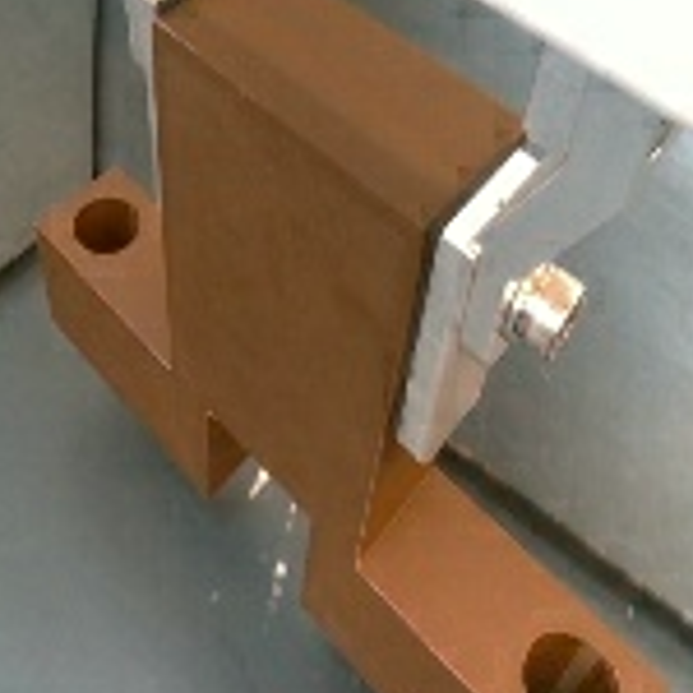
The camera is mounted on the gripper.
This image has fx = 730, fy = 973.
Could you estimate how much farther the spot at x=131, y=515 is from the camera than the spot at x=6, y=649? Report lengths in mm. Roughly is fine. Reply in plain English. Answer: Close to 28 mm.
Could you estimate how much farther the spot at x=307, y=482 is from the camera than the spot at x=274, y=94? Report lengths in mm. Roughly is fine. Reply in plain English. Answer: Close to 37 mm.
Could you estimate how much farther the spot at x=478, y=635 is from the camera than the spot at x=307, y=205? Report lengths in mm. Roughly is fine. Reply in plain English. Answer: Close to 35 mm.
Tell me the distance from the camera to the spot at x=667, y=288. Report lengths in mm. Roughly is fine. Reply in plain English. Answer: Estimated at 215 mm.
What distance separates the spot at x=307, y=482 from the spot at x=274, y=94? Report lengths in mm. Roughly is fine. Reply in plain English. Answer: 68 mm
